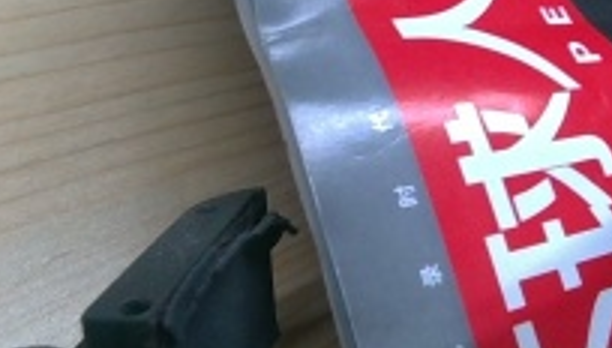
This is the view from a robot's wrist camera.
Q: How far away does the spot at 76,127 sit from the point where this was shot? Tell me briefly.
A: From where the picture was taken, the spot at 76,127 is about 13.7 cm away.
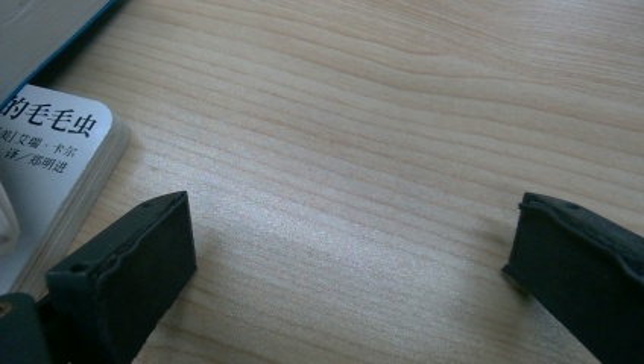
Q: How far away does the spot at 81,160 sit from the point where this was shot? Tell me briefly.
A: From where the picture was taken, the spot at 81,160 is about 9.8 cm away.
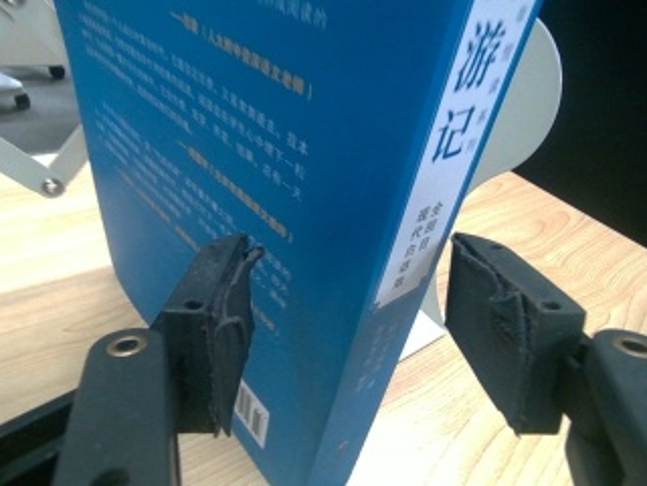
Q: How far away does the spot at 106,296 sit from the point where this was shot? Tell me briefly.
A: From where the picture was taken, the spot at 106,296 is about 23.8 cm away.
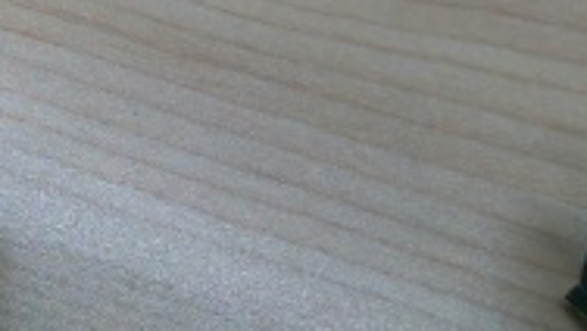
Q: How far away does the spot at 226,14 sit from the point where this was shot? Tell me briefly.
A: From where the picture was taken, the spot at 226,14 is about 11.6 cm away.
